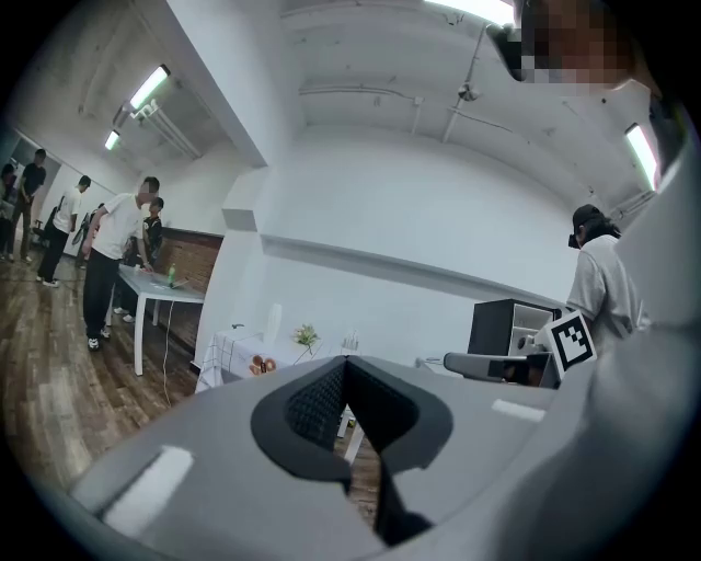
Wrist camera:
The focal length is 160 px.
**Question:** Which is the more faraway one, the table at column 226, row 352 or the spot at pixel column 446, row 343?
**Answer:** The farther one is the spot at pixel column 446, row 343.

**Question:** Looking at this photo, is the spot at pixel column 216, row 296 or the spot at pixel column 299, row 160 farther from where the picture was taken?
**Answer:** The spot at pixel column 299, row 160, by depth.

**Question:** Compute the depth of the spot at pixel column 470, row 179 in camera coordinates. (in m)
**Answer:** Maybe 1.35 m.

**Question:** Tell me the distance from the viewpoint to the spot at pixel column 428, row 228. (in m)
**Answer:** It's about 1.27 m away.

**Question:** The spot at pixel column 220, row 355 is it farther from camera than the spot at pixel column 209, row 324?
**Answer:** no

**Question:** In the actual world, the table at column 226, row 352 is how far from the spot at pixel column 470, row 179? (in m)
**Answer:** roughly 2.42 m

